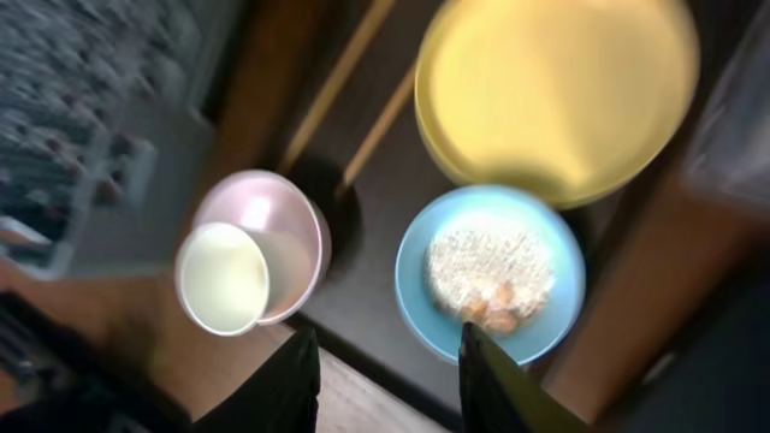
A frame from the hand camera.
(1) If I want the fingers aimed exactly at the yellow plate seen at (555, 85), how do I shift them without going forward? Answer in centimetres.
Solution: It needs 12.8 cm right and 3.8 cm up.
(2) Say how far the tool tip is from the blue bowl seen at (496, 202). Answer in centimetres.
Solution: About 19.1 cm.
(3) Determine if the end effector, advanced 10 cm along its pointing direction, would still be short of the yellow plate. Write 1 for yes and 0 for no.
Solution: 1
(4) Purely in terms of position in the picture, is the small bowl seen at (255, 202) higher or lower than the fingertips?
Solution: In the picture, the small bowl seen at (255, 202) appears higher than the fingertips.
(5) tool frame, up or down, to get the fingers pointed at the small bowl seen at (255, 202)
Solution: Move the gripper down.
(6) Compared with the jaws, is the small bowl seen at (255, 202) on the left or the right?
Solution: The small bowl seen at (255, 202)? left.
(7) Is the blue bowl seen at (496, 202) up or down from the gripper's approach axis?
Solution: Shift down.
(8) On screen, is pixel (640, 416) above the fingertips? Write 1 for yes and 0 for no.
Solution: 0.
